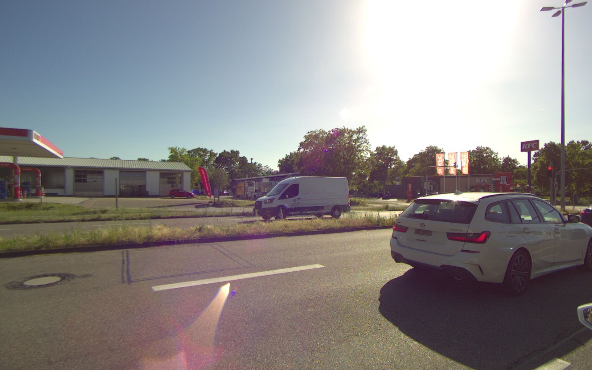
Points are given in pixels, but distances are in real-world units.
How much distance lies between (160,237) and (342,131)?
2583cm

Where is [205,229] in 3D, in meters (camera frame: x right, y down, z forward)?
(-2.66, 1.17, 8.70)

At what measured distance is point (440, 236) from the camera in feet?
14.6

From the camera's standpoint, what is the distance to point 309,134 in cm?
3119

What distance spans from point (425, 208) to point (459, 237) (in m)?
0.64

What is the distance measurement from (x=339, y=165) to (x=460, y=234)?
2773cm

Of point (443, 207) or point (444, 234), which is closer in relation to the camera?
point (444, 234)

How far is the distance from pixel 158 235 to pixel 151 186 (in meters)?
48.9

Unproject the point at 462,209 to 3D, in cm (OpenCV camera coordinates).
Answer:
(232, 30, 431)

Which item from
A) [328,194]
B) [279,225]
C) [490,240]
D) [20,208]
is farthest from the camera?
[20,208]

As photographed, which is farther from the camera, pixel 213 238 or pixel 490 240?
pixel 213 238

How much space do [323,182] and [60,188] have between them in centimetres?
4644

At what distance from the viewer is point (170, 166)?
54.5m

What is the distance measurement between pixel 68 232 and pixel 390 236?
757cm

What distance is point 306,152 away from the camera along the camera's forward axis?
1327 inches

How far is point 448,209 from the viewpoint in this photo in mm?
4461

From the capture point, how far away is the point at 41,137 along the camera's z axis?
1158 inches

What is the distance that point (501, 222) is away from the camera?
444 centimetres

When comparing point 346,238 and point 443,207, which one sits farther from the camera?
point 346,238

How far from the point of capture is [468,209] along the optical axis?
14.1 ft

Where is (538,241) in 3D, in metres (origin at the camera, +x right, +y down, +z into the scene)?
(3.76, 0.82, 4.74)

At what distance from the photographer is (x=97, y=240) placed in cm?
731

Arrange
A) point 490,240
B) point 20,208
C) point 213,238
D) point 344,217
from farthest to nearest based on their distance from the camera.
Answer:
point 20,208 > point 344,217 > point 213,238 > point 490,240
